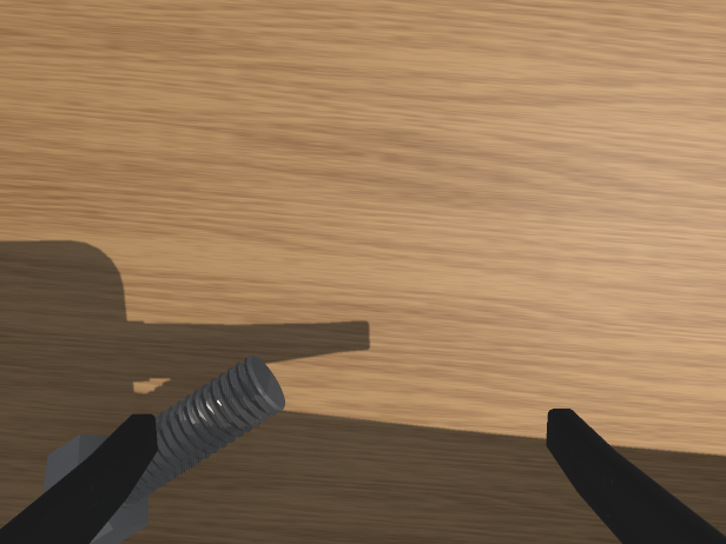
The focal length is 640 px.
What's the length of the vector from the spot at pixel (225, 491) to the bolt near (180, 439)?
Answer:
about 38 millimetres
depth of the bolt near (180, 439)
Answer:
about 189 millimetres
I'd like the distance from the camera to the spot at pixel (496, 356).
Answer:
about 212 millimetres
Please report the distance between the lens and the spot at pixel (225, 491).
Answer:
about 217 millimetres
Can you tell how far the spot at pixel (107, 94) is from the camera?
Answer:
about 197 millimetres
